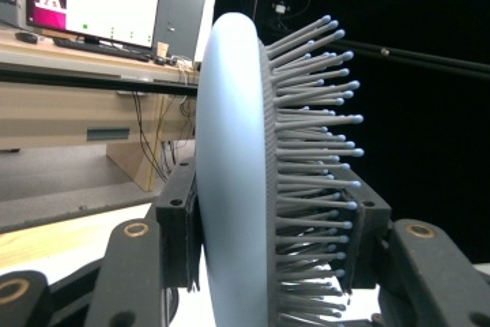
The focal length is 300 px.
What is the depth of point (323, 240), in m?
0.081
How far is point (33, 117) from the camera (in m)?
1.221
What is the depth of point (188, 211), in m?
0.079
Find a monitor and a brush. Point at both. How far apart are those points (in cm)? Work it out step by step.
Monitor: pixel (113, 21), depth ≈ 153.5 cm
Brush: pixel (283, 289), depth ≈ 8.4 cm
Gap in the image plane ≈ 99.2 cm
Depth gap = 153.5 − 8.4 = 145.1 cm
Total distance = √(gap in the image plane² + depth gap²) = √(99.2² + 145.1²) = 175.8 cm
